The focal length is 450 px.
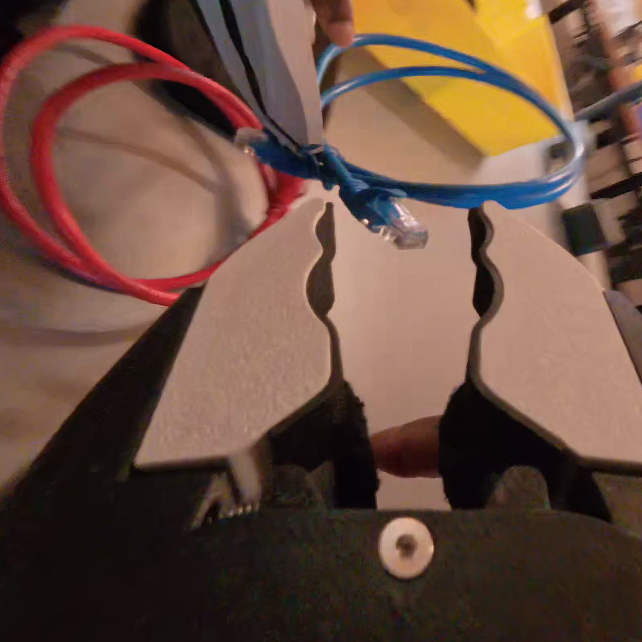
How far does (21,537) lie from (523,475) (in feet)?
0.202

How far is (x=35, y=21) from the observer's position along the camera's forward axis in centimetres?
24.8

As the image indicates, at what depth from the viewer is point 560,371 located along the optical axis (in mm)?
72

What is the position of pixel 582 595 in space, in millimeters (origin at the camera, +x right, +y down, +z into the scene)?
(27, 28, 48)

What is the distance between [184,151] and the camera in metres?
0.260

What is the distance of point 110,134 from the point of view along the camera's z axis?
0.236 metres

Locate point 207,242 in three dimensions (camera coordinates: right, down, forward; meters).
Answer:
(-0.059, -0.046, 0.258)

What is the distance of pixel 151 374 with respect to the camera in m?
0.084

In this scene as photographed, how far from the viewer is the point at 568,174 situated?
0.157m

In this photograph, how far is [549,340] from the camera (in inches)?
3.04

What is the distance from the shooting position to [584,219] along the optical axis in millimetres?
611

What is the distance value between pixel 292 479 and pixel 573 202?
0.798m

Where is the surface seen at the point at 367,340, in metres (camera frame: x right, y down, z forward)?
(0.035, 0.011, 0.319)

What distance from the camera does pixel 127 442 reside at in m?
0.075
